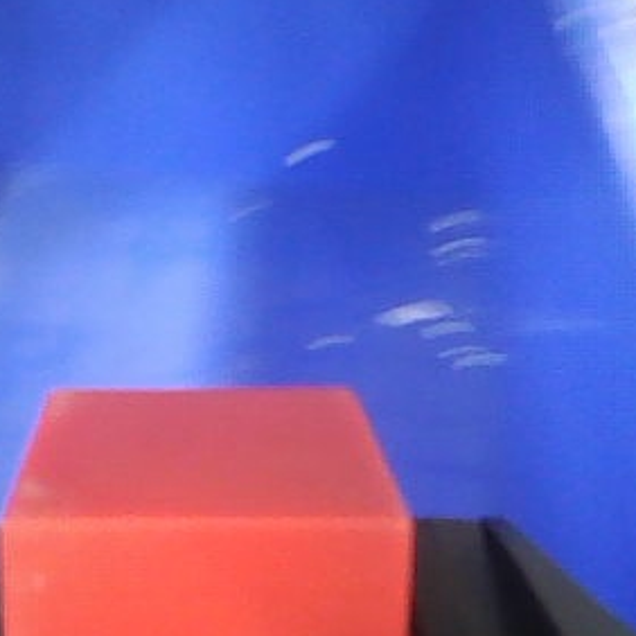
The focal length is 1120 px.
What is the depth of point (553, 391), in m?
0.402
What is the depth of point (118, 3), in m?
0.514
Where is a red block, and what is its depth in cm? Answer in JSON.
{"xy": [204, 619], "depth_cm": 9.5}
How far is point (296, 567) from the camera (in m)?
0.095
